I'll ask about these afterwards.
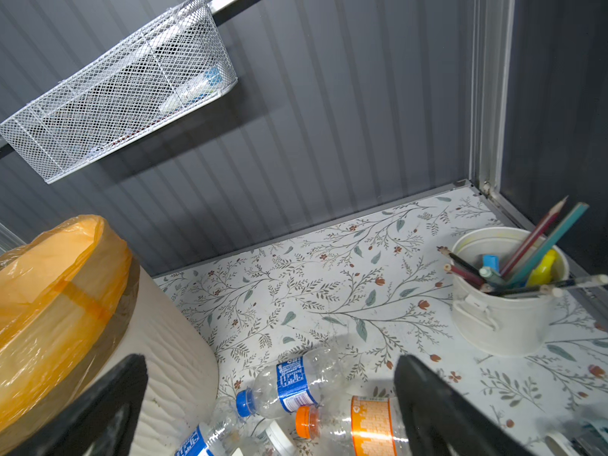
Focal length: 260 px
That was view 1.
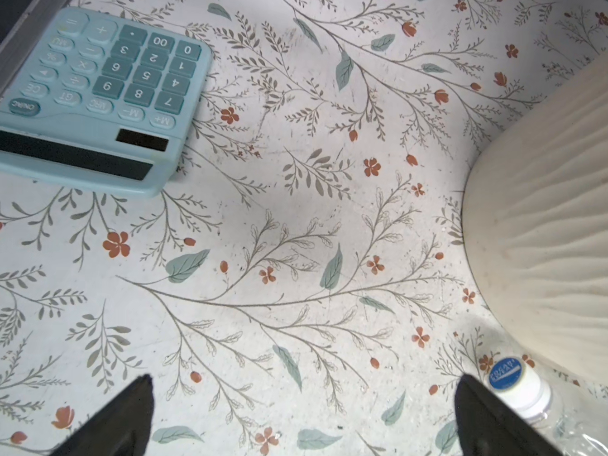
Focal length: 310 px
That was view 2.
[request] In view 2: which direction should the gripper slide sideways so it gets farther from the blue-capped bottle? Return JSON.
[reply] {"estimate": "left"}
